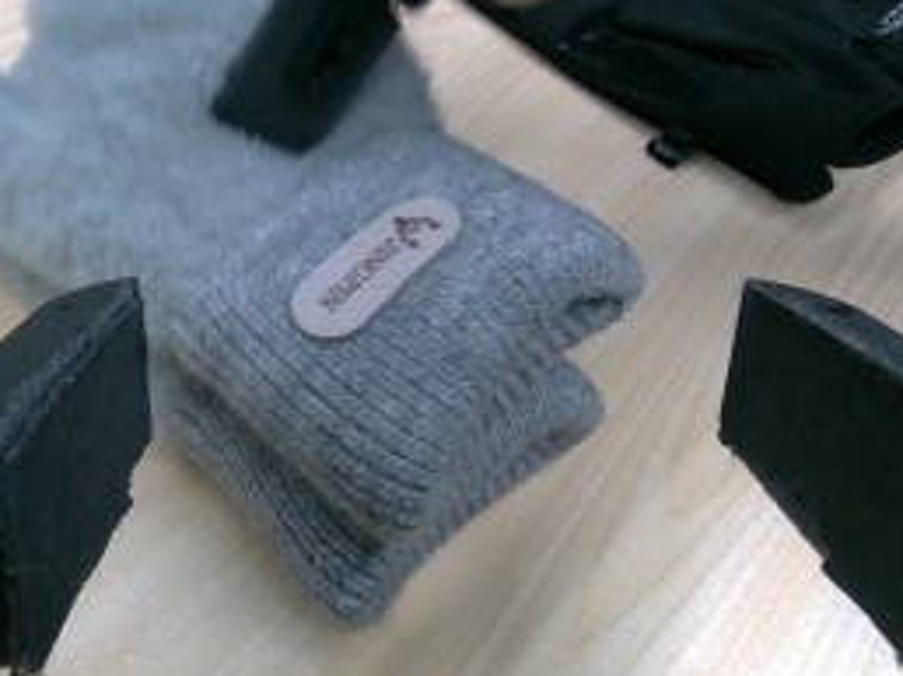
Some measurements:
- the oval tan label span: 36 millimeters
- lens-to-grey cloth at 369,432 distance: 129 millimeters
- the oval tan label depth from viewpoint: 139 millimeters
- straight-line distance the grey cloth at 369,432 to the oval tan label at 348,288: 27 millimeters
